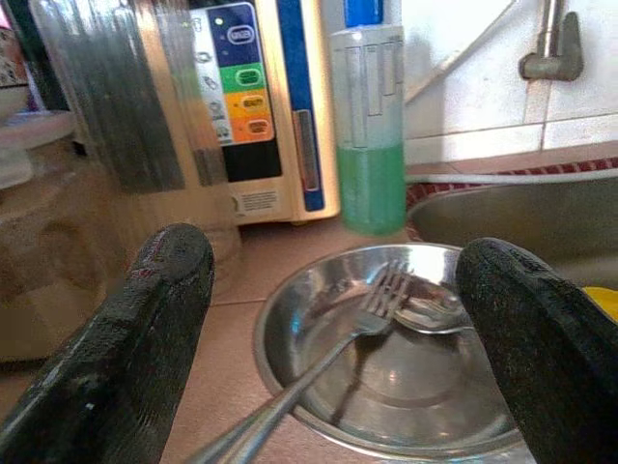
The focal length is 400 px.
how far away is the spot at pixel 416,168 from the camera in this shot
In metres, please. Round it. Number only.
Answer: 0.51
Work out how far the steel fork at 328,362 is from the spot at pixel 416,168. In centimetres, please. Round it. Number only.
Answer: 37
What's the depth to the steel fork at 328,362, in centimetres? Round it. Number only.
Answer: 20
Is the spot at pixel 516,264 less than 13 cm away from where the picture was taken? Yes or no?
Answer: yes
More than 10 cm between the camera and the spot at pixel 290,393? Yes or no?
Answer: yes
